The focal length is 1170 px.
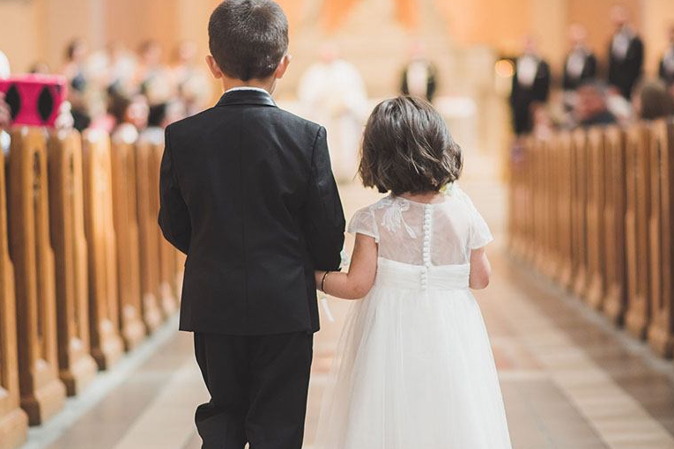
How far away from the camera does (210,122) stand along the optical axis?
2802mm

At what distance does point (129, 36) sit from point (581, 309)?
10792 mm

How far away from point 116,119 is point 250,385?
6805 millimetres

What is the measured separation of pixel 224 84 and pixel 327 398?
0.87 meters

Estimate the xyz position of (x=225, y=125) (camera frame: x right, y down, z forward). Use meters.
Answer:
(-0.26, -0.24, 2.79)

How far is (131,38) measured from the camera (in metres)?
17.1

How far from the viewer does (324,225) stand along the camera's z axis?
2.82 meters

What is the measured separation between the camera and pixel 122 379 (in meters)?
5.78

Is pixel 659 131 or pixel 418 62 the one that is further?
pixel 418 62

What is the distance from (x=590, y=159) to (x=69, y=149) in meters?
4.12

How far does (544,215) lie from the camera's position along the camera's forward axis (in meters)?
10.6

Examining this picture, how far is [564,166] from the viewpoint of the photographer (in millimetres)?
9464

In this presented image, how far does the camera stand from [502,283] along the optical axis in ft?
31.0

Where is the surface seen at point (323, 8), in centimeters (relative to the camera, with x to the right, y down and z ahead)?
(-22, -359, 1945)

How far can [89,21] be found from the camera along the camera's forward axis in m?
15.3

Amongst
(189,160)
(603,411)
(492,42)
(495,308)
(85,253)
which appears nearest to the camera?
(189,160)

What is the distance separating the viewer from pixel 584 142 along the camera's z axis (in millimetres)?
8475

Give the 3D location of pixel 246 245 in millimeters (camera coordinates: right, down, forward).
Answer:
(-215, 49, 2769)

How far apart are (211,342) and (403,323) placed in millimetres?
495

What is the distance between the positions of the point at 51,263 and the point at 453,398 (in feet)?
9.10

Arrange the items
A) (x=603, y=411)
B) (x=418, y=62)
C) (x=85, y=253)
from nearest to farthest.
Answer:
1. (x=603, y=411)
2. (x=85, y=253)
3. (x=418, y=62)

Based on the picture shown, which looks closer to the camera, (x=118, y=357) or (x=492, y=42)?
(x=118, y=357)

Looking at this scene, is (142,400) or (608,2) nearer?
(142,400)
